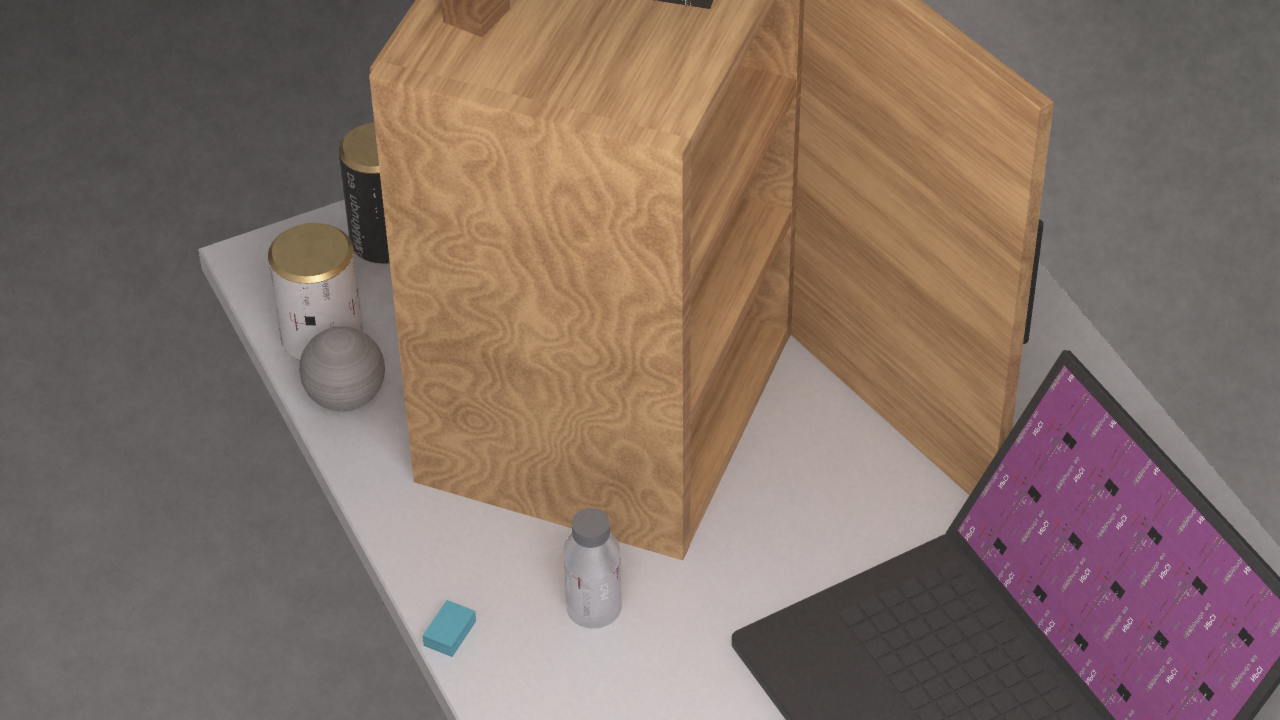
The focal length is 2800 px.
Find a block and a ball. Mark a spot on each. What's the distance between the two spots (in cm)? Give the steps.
Block: at (449, 628), depth ≈ 226.2 cm
Ball: at (342, 368), depth ≈ 239.1 cm
Difference across the image ≈ 23.2 cm
Depth difference = 239.1 - 226.2 = 12.9 cm
Distance = √(difference across the image² + depth difference²) = √(23.2² + 12.9²) = 26.5 cm
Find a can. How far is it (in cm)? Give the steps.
Location: (313, 283)
Edge pixels: (305, 223), (322, 330)
Size in pixels = √((322 - 305)² + (330 - 223)²) = 108 px
Actual size ≈ 9.4 cm
Distance from the camera = focal length · actual size / size in pixels = 2800 · 9.4 / 108 = 243.7 cm
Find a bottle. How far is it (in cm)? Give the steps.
Location: (592, 571)
Edge pixels: (564, 569), (620, 567)
Size in pixels = √((620 - 564)² + (569 - 567)²) = 56 px
Actual size ≈ 4.5 cm
Distance from the camera = focal length · actual size / size in pixels = 2800 · 4.5 / 56 = 225.0 cm
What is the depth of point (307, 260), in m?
2.415
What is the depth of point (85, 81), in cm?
371.5
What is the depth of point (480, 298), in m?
2.184
